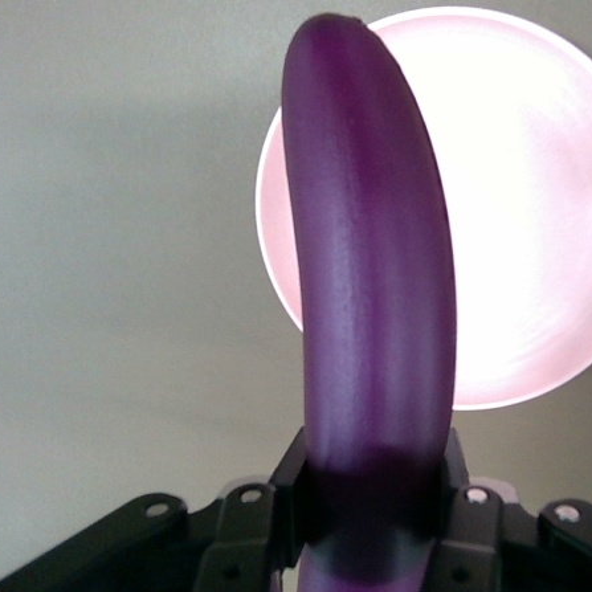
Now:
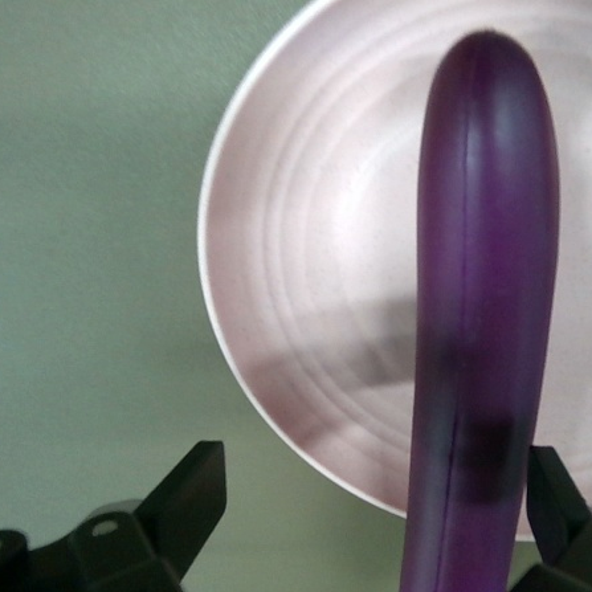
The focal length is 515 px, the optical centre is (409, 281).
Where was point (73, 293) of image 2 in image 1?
[162, 180]
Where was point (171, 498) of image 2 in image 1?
on the gripper
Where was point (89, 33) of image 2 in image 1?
[224, 15]
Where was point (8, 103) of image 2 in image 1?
[160, 47]
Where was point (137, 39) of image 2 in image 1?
[252, 24]
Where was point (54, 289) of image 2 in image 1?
[151, 174]
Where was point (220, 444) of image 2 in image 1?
on the gripper
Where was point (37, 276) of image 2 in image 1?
[142, 163]
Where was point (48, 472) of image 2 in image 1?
[103, 311]
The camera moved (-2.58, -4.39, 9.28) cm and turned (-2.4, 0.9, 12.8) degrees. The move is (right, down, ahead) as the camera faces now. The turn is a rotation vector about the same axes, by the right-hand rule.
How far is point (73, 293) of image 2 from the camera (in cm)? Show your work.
Match in image 1: (162, 180)
Lens distortion: small
Corrected for the turn = (162, 180) rotated by (2.4, -0.9, -12.8) degrees = (131, 216)
Disparity in y = 216 − 293 = -77 px
Pixels from centre = 216 − 281 = -65 px
Depth = (focal length × move down − pixels from centre × move ahead) / disparity = (515 × (-4.39) − (-65) × 9.28) / (-77) = (-2260.85 − (-603.2)) / (-77) = -1657.65 / (-77) = 21.5 cm
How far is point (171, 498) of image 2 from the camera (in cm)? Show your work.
Match in image 1: it moves with the camera, so can't triangulate
Depth by eye ≈ 11.8 cm
